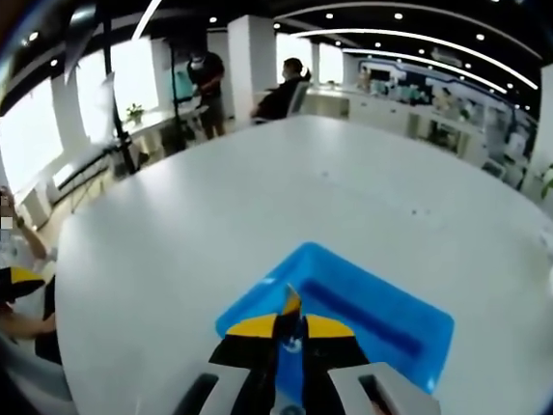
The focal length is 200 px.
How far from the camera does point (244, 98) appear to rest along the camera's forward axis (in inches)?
132.89

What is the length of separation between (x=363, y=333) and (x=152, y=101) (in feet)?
14.98

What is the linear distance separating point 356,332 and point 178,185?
0.44 metres

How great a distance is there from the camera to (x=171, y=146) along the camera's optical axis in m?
2.17

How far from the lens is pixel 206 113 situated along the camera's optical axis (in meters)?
1.99

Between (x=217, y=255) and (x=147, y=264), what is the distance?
112mm

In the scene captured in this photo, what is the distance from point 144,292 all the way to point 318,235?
0.825ft

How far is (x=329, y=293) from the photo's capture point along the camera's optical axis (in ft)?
0.64

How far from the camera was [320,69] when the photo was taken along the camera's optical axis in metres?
4.56

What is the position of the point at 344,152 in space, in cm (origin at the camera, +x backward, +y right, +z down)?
(-53.1, 18.5, -15.2)

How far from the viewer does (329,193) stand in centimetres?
36.6

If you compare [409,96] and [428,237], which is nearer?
[428,237]

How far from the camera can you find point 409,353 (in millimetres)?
128

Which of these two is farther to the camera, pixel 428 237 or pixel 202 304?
pixel 428 237

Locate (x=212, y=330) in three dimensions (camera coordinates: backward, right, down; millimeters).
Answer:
(-175, -67, 124)

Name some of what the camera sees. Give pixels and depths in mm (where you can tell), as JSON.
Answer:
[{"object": "blue container", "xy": [383, 319], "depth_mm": 158}, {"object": "tweezers", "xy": [289, 306]}]

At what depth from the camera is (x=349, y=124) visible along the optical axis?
81.6 cm

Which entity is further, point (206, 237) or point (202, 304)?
point (206, 237)
